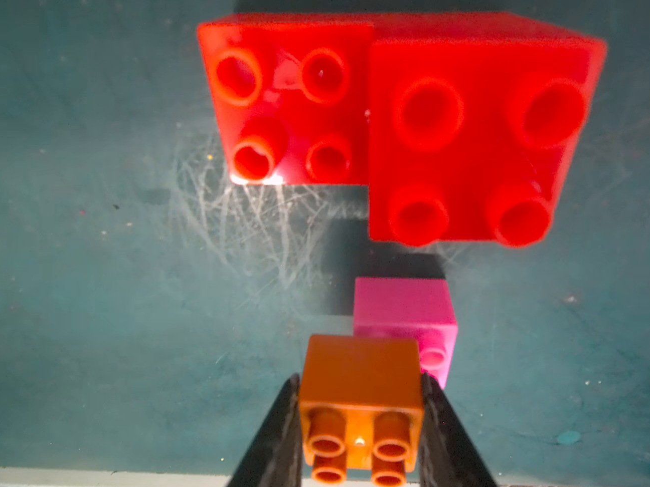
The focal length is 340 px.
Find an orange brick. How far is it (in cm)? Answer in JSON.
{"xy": [362, 374], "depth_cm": 8.6}
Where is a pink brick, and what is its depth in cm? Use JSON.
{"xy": [399, 307], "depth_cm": 10.5}
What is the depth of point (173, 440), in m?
0.183
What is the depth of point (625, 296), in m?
0.116
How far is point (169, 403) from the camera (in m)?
0.163
